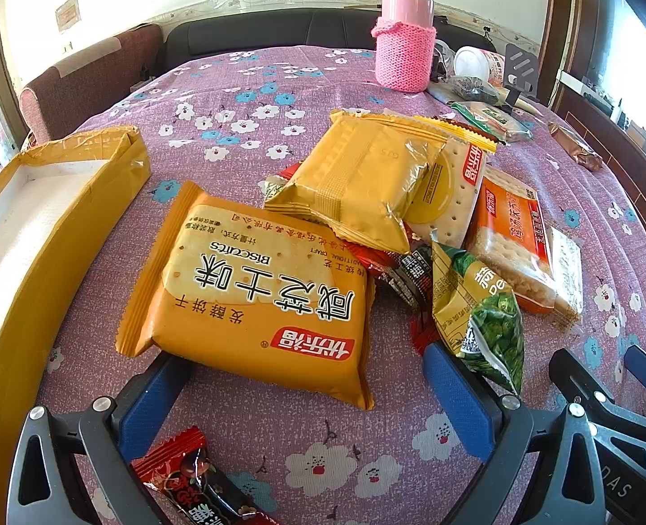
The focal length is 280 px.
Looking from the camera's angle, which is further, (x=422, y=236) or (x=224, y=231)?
(x=422, y=236)

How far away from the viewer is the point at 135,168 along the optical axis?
0.517 ft

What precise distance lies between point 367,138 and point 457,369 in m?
0.102

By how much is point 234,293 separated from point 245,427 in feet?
0.176

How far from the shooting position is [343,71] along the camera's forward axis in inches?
14.11

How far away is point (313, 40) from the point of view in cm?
100.7

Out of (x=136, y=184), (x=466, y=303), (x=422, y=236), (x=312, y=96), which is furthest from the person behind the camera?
(x=312, y=96)

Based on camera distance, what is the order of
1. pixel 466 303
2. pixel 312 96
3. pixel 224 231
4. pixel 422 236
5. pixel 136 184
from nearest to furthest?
pixel 466 303 → pixel 224 231 → pixel 422 236 → pixel 136 184 → pixel 312 96

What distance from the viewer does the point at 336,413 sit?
0.318 ft

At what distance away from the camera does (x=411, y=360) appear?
111 millimetres

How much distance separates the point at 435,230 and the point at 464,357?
74 millimetres

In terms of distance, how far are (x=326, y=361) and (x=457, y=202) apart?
105 mm

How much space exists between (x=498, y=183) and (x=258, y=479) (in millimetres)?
221

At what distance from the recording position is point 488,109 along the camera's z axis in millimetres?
270

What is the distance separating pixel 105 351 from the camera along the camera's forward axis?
0.101m

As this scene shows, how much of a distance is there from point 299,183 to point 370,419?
98 mm

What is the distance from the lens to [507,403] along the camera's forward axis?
0.064 metres

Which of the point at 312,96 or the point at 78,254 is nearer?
the point at 78,254

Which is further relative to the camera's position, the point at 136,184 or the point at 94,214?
the point at 136,184

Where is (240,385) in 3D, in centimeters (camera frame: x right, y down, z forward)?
(-3.3, 5.0, 10.1)

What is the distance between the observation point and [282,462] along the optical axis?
8.4 cm

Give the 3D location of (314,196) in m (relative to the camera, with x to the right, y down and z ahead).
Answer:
(-0.003, -0.026, 0.108)

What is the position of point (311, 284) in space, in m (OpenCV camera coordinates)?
(-0.004, 0.008, 0.104)
